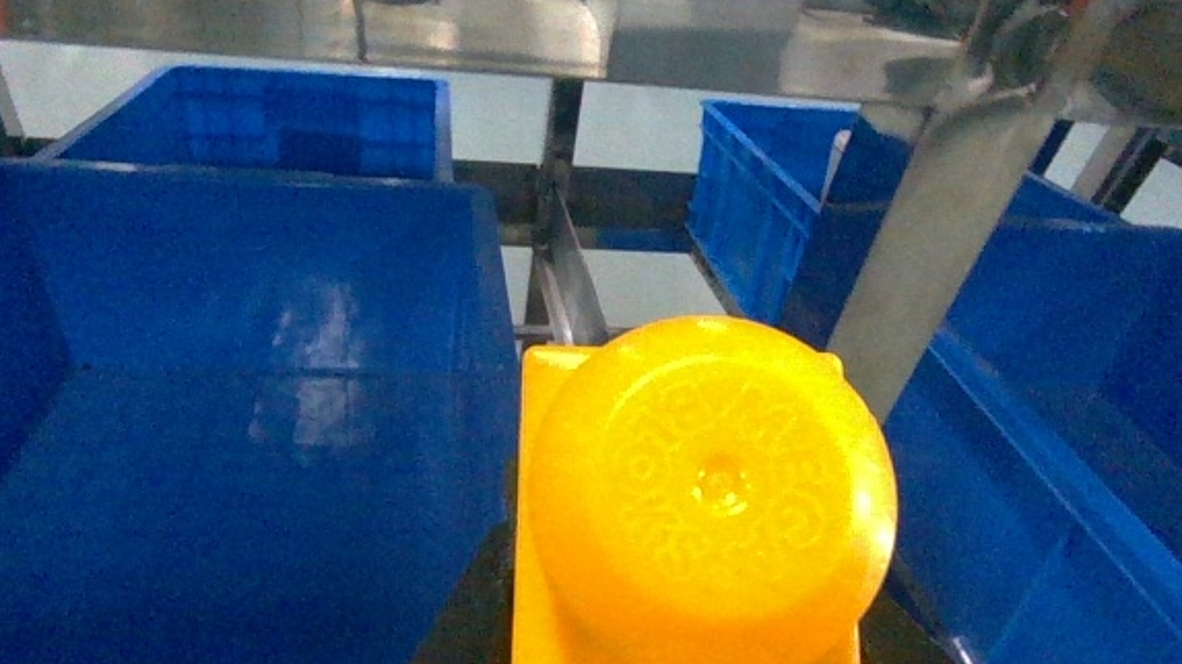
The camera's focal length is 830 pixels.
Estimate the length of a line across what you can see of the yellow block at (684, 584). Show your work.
True span ≈ 3.0 cm
Endpoints: (514, 576), (876, 593)
Span in pixels = √((876 - 514)² + (593 - 576)²) = 362 px
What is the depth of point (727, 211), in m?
0.97
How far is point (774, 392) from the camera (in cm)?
6.6
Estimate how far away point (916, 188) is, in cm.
23.8
